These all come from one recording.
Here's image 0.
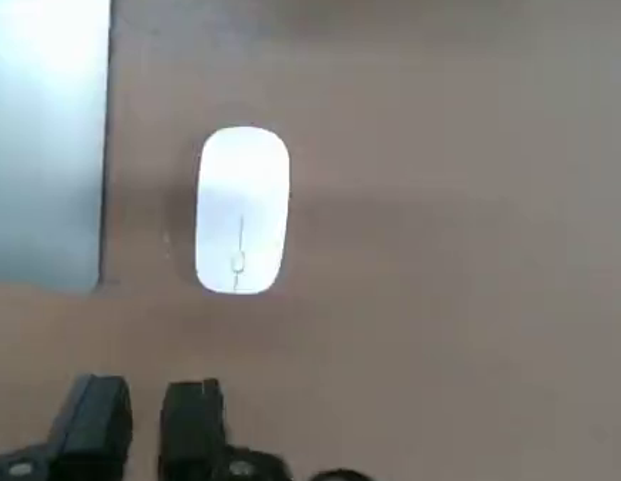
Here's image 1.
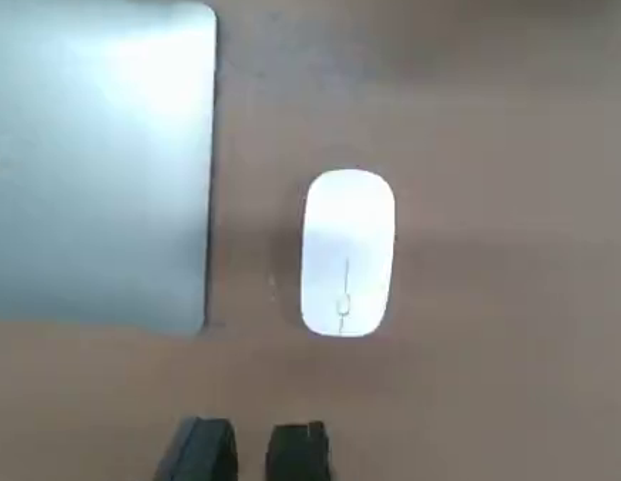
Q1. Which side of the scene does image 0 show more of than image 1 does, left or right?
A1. right

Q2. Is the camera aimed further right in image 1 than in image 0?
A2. no

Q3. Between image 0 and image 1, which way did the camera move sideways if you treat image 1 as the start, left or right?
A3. right

